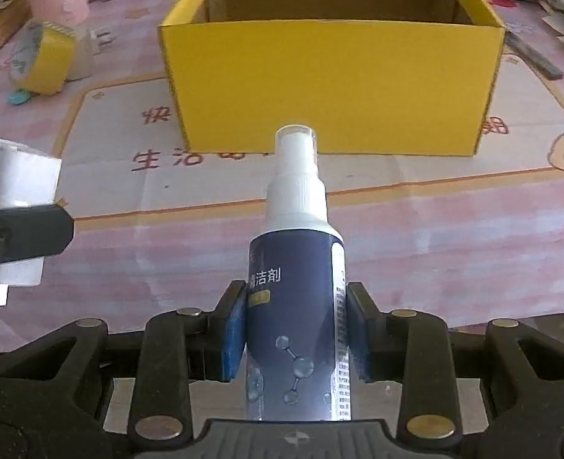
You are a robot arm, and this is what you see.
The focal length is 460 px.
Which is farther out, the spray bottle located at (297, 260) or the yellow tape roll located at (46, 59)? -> yellow tape roll
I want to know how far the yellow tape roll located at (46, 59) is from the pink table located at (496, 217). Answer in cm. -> 45.0
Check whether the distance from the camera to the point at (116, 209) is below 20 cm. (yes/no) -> No
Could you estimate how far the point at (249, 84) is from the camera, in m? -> 0.324
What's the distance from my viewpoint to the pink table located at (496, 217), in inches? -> 12.7
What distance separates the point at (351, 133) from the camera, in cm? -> 35.4
